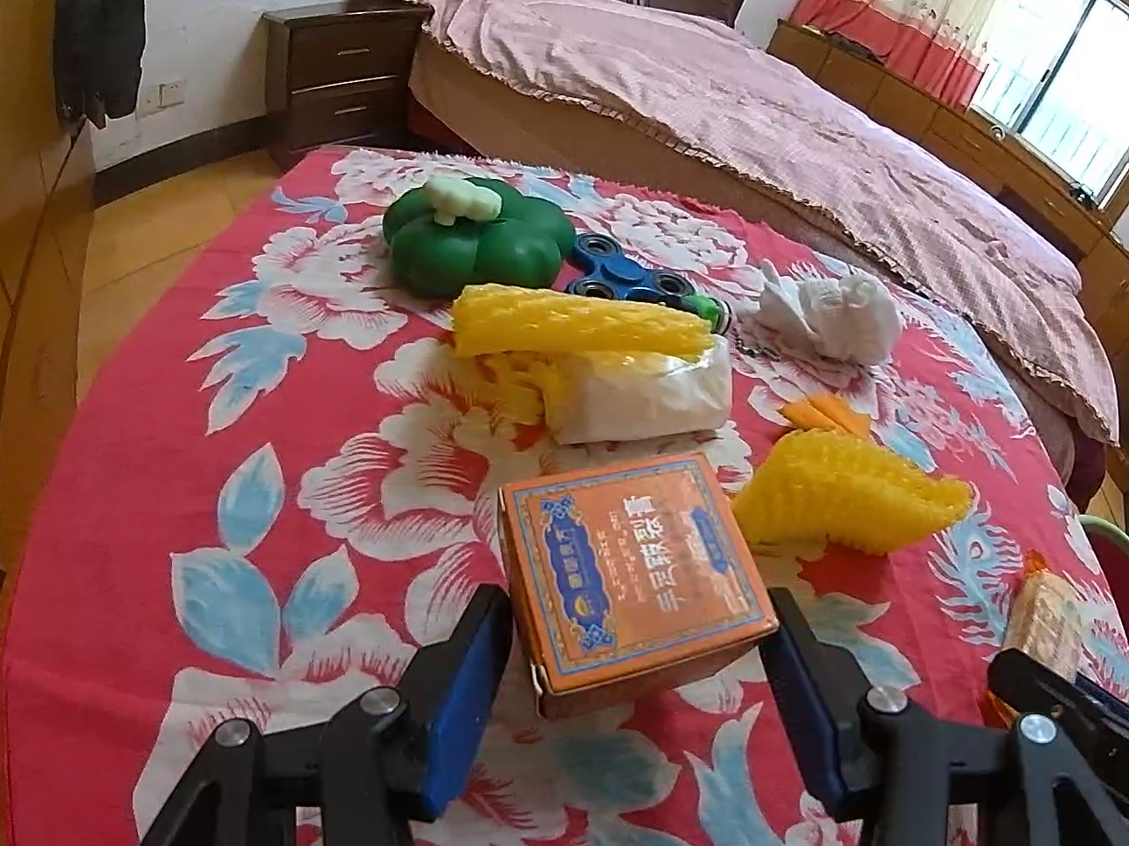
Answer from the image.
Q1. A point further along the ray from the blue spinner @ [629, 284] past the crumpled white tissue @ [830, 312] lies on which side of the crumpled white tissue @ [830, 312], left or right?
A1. Right.

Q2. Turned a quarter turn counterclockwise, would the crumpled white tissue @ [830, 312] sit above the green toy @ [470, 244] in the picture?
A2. Yes.

